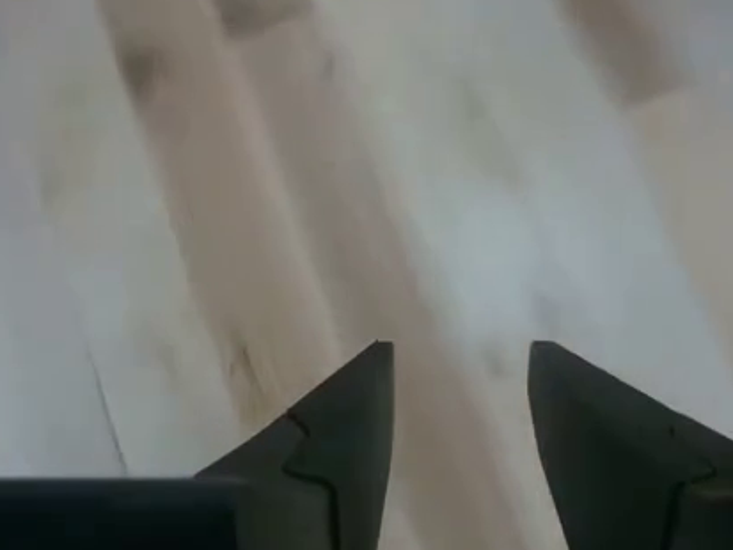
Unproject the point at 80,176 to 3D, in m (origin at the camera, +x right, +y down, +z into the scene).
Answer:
(-0.108, -0.037, 0.225)

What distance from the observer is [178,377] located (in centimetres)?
21.3

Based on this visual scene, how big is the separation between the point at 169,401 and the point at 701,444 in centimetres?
18.6

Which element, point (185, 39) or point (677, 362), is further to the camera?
point (185, 39)

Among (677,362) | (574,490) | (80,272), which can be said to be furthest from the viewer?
(80,272)

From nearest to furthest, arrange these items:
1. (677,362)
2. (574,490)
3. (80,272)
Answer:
(574,490) → (677,362) → (80,272)

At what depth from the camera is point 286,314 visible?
8.38 inches

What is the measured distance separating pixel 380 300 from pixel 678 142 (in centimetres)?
12.8

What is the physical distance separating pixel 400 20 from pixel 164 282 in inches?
5.31

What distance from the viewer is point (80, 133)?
22.7 cm

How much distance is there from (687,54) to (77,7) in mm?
241

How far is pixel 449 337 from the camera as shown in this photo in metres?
0.207

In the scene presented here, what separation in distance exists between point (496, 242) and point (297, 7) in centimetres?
12.1

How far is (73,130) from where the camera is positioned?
22.7 centimetres

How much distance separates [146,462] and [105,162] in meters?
0.112

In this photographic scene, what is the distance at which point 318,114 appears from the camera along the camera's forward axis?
0.724 ft

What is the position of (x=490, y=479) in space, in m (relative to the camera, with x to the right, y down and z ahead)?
(0.044, 0.072, 0.201)

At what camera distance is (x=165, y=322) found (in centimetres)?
21.6

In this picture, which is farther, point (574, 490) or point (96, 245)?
point (96, 245)

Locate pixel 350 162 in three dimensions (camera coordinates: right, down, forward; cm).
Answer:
(-0.6, -4.3, 21.8)

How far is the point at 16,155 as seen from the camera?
22.8 cm

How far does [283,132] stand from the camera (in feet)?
0.724

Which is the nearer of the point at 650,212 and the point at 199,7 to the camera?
the point at 650,212
